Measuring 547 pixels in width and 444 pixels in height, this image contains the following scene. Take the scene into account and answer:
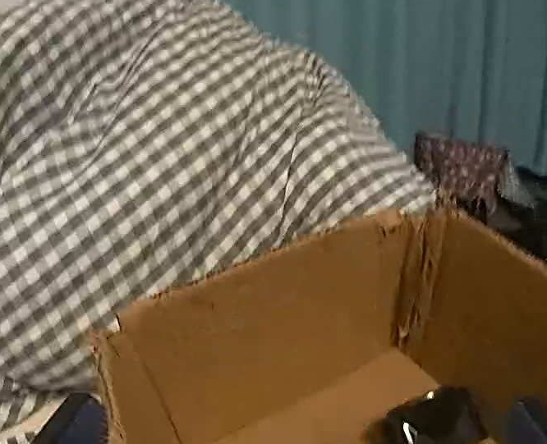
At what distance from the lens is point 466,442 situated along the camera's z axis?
0.315 m

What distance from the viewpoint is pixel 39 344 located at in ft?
1.172

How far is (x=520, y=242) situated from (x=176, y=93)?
154.0 cm

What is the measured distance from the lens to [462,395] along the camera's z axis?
1.071 feet

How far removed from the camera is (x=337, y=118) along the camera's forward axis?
1.674 ft

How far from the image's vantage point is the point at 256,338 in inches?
13.37

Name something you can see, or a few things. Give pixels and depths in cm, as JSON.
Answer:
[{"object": "cardboard box", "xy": [291, 328], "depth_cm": 35.3}]

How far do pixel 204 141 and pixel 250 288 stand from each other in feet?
0.513

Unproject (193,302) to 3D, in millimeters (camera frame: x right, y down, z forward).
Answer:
(-49, 48, 303)

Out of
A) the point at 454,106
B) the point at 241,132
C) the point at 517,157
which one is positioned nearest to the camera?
the point at 241,132

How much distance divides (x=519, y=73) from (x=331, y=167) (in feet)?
6.089

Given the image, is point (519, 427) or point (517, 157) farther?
point (517, 157)

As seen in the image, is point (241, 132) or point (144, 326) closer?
point (144, 326)

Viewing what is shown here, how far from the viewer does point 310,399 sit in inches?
15.43

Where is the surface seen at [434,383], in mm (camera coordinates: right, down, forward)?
(133, 133, 388)

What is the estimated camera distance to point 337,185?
0.465 metres

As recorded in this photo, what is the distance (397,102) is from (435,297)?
150.5 cm

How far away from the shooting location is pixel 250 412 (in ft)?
1.208
